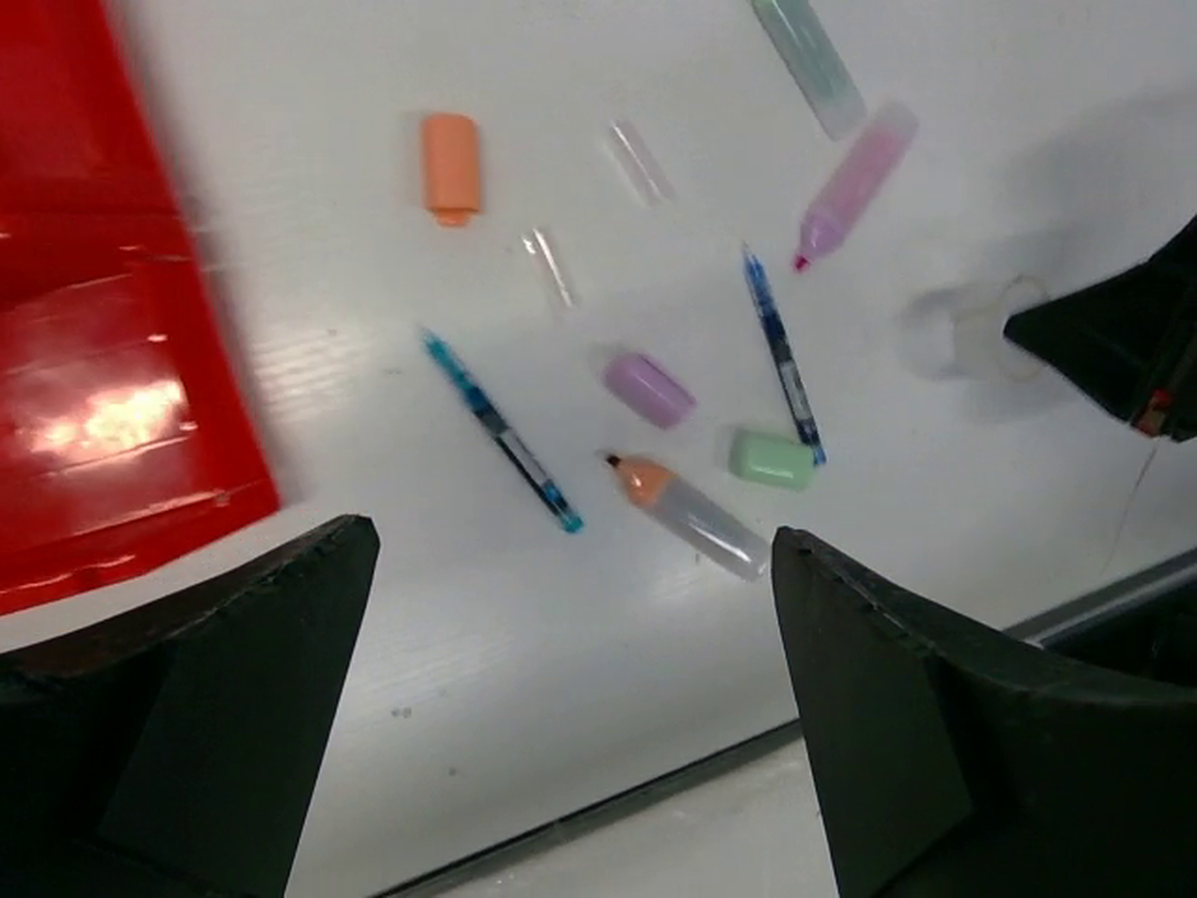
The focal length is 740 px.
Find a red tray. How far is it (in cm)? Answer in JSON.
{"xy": [131, 457], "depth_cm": 30.3}
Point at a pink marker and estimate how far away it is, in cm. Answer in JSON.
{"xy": [887, 135], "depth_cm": 38.6}
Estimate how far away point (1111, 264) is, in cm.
44.2
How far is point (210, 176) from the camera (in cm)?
30.2
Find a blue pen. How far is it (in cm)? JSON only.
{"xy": [475, 397], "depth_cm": 33.8}
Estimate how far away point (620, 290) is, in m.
0.357
